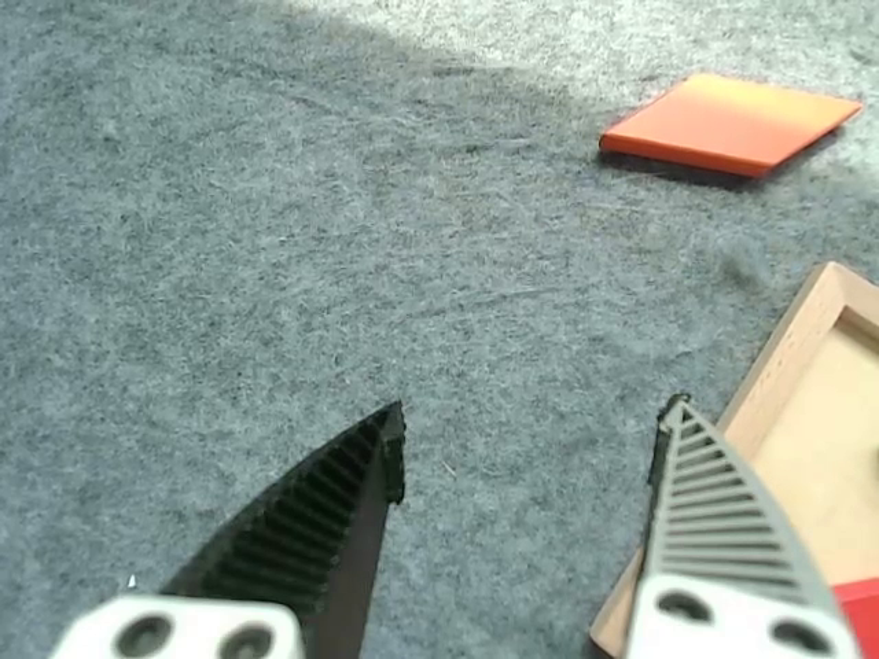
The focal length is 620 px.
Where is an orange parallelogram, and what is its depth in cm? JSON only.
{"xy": [712, 122], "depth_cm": 17.7}
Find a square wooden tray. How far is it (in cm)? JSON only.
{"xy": [801, 418], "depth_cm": 16.9}
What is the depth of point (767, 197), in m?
0.183
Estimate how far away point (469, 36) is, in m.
0.194
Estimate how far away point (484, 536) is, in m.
0.168
